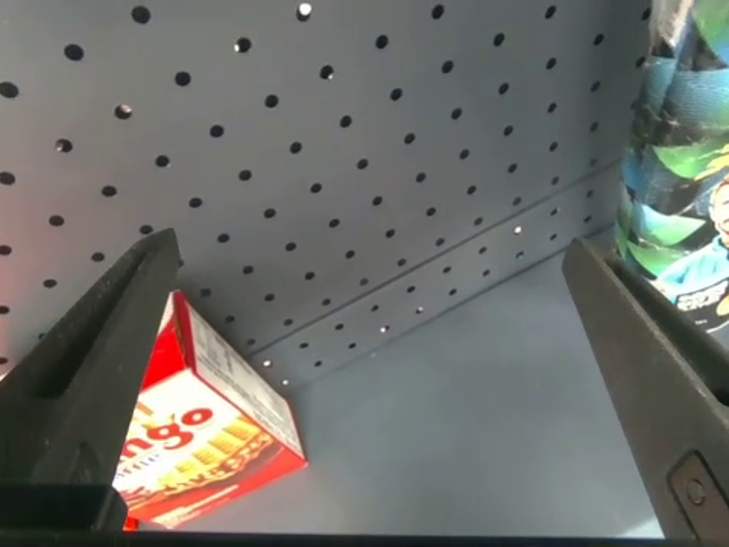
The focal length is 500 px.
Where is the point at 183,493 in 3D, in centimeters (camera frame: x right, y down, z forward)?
(-9.9, 11.9, 26.1)

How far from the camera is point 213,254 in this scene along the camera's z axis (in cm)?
23.5

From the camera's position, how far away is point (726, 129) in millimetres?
186

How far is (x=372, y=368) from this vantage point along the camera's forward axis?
32.7 cm

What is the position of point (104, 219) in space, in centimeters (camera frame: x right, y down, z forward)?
(-10.8, -2.2, 19.9)

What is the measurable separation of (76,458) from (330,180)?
0.18 metres

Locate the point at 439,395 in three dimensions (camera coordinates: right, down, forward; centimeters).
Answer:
(4.5, 7.4, 30.5)

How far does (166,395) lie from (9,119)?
0.12m

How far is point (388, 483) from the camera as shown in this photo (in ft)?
0.92

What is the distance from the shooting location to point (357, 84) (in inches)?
8.11

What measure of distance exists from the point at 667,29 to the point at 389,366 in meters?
0.23

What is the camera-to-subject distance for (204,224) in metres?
0.22

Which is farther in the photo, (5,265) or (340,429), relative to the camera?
(340,429)

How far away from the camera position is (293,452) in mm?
281

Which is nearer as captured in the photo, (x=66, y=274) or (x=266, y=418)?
(x=66, y=274)

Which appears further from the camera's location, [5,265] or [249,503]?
[249,503]

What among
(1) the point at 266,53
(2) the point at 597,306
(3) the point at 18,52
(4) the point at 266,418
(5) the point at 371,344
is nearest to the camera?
(2) the point at 597,306

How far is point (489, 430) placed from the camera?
0.936 feet

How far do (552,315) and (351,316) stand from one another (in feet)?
0.41

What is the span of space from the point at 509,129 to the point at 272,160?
0.12 meters

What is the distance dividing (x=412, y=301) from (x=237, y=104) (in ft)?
0.56

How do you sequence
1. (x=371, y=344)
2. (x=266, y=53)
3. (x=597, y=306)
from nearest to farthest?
(x=597, y=306) < (x=266, y=53) < (x=371, y=344)

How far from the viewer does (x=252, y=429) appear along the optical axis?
245 millimetres
